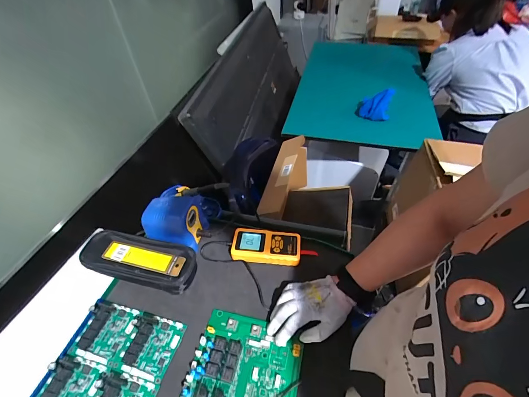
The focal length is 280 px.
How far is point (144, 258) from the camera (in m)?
0.544
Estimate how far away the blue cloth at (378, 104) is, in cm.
106.4
